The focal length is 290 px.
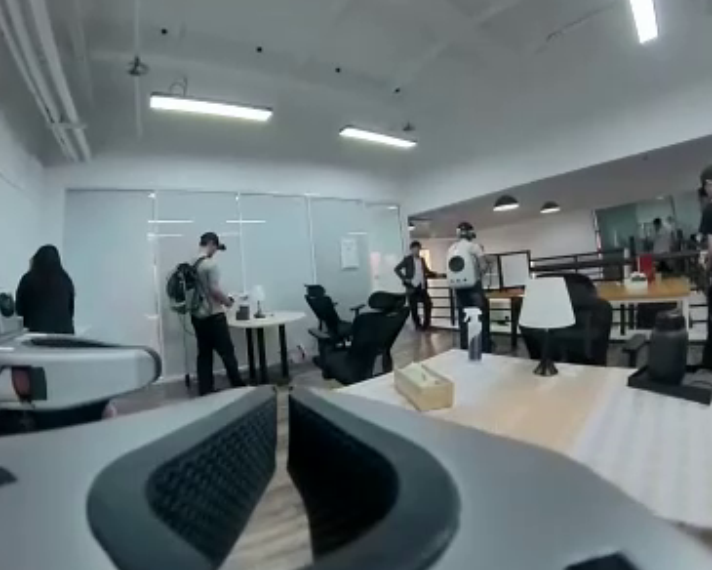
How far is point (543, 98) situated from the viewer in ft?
10.73

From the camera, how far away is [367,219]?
16.266 ft

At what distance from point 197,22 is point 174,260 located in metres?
2.68

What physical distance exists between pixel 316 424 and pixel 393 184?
5645mm

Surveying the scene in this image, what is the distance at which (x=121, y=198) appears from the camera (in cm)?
268.5

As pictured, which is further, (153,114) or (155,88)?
(153,114)

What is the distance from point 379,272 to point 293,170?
7.228 feet

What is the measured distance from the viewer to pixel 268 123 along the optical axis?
3.83 meters

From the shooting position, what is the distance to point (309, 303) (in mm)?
3853

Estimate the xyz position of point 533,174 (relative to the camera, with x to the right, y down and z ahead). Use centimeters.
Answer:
(241.0, -137.0, 363.7)

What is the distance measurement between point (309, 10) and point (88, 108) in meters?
2.69

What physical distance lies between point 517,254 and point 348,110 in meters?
3.08

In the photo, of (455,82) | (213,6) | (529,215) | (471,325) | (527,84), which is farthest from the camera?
(529,215)

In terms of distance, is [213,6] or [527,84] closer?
[213,6]

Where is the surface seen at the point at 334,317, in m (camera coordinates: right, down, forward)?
(-0.260, 0.404, 3.708)

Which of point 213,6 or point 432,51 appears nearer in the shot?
point 213,6

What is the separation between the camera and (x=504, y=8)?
2.35m

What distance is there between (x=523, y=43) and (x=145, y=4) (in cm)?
432.8

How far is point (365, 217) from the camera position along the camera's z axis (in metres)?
4.94

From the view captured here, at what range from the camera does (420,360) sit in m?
3.83

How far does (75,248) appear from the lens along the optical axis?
7.726 ft

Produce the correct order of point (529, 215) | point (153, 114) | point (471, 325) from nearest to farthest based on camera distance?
point (471, 325) < point (153, 114) < point (529, 215)

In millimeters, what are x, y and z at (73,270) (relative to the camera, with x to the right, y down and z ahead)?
(-3111, -72, 2350)
